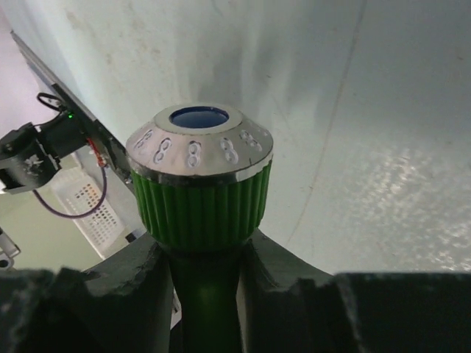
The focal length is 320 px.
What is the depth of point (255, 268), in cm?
8.4
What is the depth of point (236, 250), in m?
0.083
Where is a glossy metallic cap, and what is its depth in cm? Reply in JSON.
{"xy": [200, 147], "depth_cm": 6.9}
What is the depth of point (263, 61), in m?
0.136
